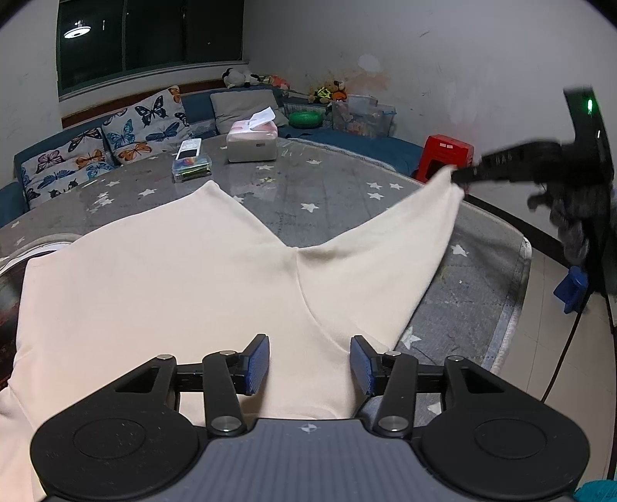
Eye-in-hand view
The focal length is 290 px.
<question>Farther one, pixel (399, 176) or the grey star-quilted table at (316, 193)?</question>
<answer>Pixel (399, 176).</answer>
